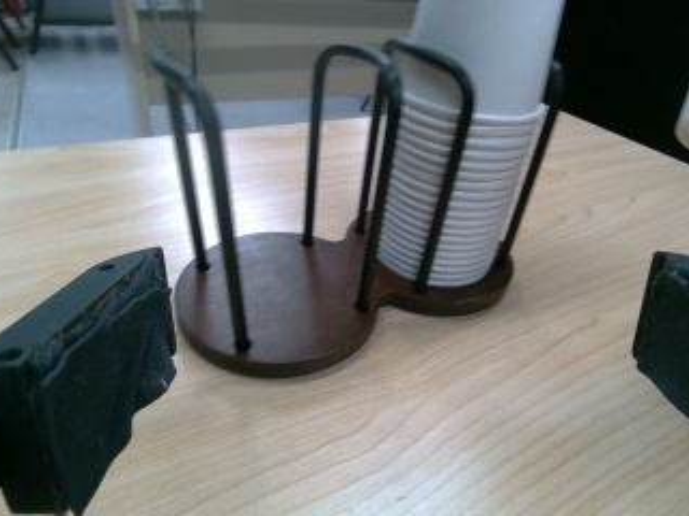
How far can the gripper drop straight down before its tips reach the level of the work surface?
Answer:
10.2 cm
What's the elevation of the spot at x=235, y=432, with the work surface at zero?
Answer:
0.0 cm
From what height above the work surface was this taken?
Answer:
17.2 cm
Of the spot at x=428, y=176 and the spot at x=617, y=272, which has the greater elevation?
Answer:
the spot at x=428, y=176
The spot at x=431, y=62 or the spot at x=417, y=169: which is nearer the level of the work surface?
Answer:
the spot at x=417, y=169
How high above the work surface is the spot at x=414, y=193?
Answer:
6.5 cm
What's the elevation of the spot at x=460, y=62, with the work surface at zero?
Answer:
13.0 cm
